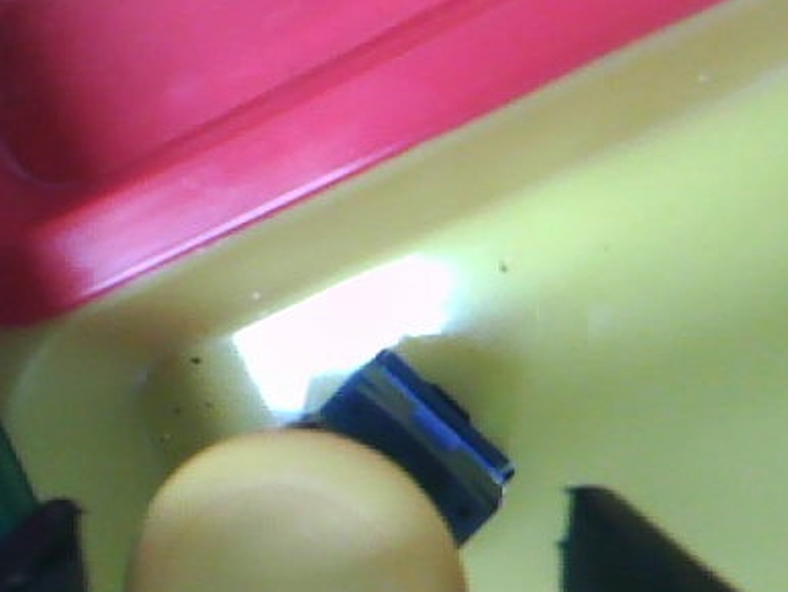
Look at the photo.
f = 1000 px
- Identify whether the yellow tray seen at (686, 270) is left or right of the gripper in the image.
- Right
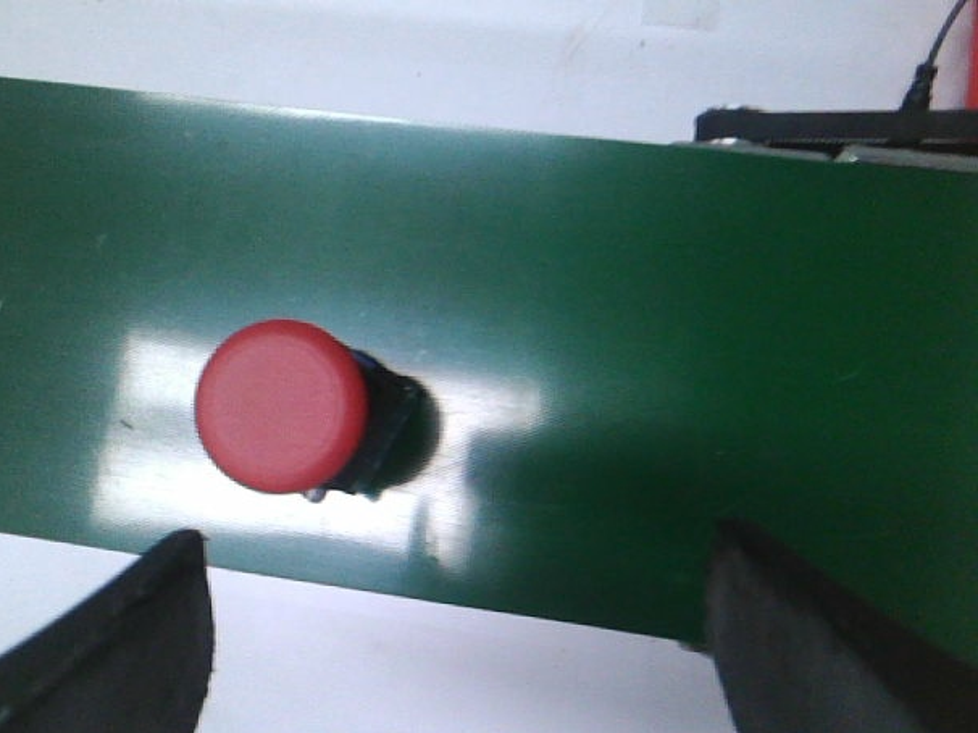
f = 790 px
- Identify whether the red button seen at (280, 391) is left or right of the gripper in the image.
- Left
